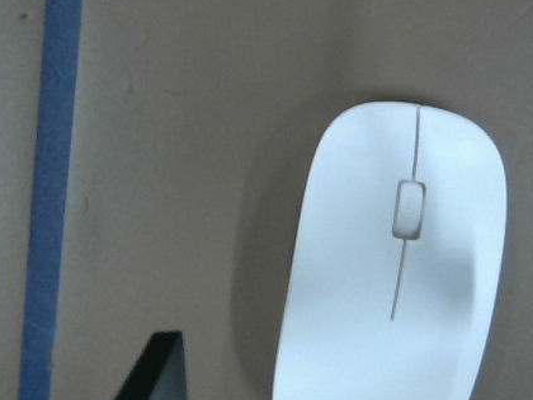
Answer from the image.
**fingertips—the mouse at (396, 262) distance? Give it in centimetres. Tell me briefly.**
Measured from the fingertips, the mouse at (396, 262) is 2 cm away.

